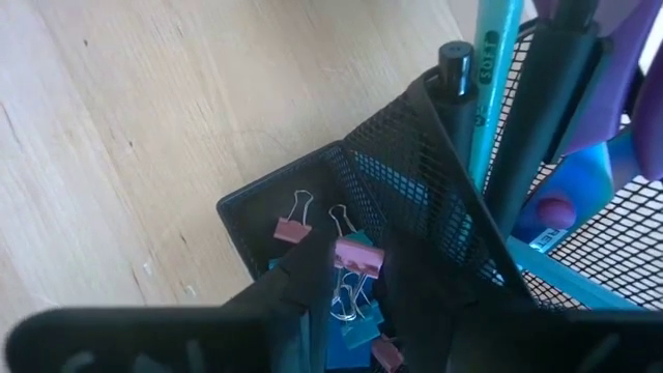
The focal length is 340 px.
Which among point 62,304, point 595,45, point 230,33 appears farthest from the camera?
point 230,33

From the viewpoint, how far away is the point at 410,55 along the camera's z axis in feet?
0.584

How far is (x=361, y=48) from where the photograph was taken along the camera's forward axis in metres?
0.172

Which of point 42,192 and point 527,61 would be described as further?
point 42,192

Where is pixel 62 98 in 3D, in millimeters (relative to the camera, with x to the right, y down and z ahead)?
(-113, -36, 137)

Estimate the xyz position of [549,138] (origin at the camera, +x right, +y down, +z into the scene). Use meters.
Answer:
(0.050, -0.011, 0.075)

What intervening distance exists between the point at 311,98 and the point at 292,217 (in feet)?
0.191

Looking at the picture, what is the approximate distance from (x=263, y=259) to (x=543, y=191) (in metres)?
0.111

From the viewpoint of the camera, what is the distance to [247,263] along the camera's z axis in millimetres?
146

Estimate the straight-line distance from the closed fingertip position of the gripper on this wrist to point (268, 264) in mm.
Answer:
56

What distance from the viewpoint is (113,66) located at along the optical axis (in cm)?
14.3

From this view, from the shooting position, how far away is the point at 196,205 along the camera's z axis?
14.5 cm

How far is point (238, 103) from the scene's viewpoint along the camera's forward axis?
0.154m

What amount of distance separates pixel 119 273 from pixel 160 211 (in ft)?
0.095

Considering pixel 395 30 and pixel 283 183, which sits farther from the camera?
pixel 395 30

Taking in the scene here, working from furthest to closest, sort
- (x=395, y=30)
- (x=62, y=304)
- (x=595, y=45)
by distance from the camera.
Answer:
(x=395, y=30)
(x=62, y=304)
(x=595, y=45)

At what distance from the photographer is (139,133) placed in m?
0.143

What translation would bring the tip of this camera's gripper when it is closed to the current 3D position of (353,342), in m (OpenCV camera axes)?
(-0.001, 0.050, 0.035)

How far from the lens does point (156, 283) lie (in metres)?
0.138

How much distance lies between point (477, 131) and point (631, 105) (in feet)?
0.117

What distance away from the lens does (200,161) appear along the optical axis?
5.81 inches

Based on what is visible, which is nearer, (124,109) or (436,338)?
(436,338)

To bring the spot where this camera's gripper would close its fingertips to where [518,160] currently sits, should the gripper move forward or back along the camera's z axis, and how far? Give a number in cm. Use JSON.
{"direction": "back", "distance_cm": 3.0}

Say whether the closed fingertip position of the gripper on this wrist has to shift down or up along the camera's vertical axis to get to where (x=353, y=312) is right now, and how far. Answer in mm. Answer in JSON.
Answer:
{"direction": "down", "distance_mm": 37}

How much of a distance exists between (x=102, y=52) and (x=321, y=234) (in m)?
0.130

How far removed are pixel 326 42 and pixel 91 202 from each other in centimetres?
12.9

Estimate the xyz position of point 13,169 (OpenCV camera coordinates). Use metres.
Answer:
(-0.127, -0.007, 0.131)
